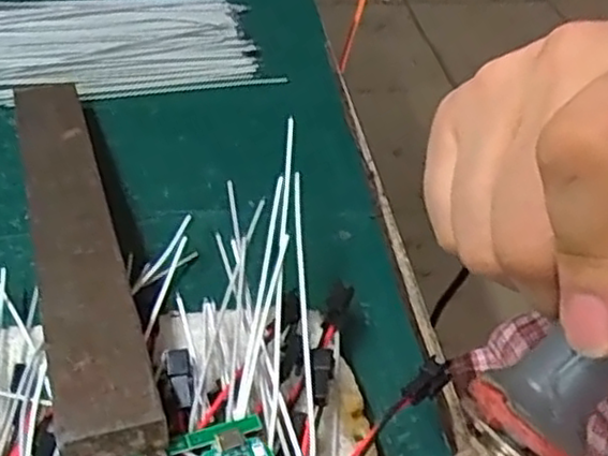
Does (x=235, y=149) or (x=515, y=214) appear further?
(x=235, y=149)

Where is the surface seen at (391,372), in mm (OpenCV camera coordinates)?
(31, 52, 274)

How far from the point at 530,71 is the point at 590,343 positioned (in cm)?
6.7

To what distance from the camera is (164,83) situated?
15.22 inches

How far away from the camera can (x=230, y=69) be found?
39.7 cm

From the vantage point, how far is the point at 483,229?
0.18 metres

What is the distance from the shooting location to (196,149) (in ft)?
1.16

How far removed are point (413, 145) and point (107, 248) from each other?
147.1 centimetres

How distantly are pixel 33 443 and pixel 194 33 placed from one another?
252mm

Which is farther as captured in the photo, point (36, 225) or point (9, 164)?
point (9, 164)

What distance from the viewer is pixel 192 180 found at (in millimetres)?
334

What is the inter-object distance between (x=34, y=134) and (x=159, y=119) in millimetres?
70

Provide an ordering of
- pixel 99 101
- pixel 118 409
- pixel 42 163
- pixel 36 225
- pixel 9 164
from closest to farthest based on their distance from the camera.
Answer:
pixel 118 409
pixel 36 225
pixel 42 163
pixel 9 164
pixel 99 101

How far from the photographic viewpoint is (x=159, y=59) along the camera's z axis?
0.39 metres

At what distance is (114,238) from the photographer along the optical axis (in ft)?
0.86

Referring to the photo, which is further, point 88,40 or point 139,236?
point 88,40

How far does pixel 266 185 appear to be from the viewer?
1.094ft

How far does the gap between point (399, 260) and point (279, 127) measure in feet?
0.29

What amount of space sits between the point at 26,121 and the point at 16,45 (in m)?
0.08

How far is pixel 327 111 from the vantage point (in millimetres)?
394

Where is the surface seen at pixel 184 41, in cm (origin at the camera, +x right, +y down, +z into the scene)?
(-6.5, -10.1, 40.1)

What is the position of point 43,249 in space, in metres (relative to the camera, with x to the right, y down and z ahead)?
(-0.091, 0.007, 0.254)

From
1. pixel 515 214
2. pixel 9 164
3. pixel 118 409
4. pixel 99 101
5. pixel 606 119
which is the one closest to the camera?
pixel 606 119
